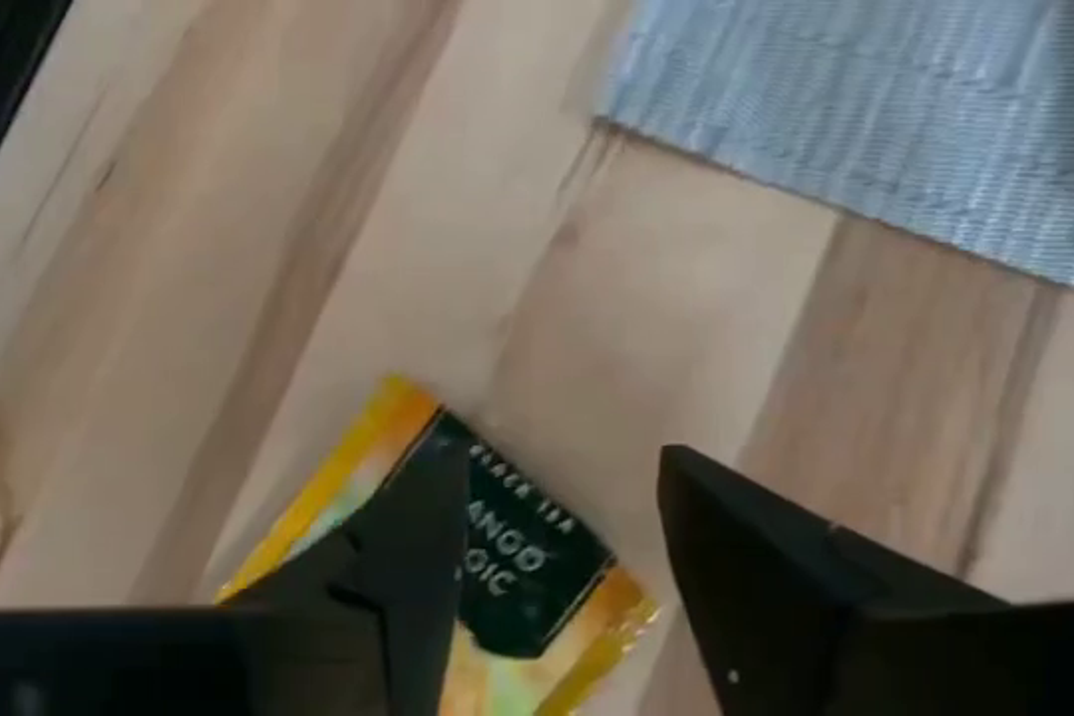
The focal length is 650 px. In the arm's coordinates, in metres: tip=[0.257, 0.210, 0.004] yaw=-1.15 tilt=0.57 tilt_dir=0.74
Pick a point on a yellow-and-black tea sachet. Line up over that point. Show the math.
Yellow-and-black tea sachet: pixel (502, 577)
Where the gripper would land: (584, 472)
Error right in the image: about -0.015 m
Error up in the image: about -0.019 m
Image right, in the arm's axes = (cos(yaw), sin(yaw)) = (cos(-1.15), sin(-1.15)) = (0.408, -0.913)
Image up, in the arm's axes = (-sin(yaw), cos(yaw)) = (0.913, 0.408)
Move = error right * image right + error up * image up = -0.015 * (0.408, -0.913) + (-0.019) * (0.913, 0.408) = (-0.023, 0.006) m
Target = tip + move = (0.257, 0.210) + (-0.023, 0.006) = (0.234, 0.216) m
Distance to move = sqrt((-0.023)^2 + 0.006^2) = 0.024 m
Lined up to begin with (within 0.02 m)? 0.024 >= 0.02, so no
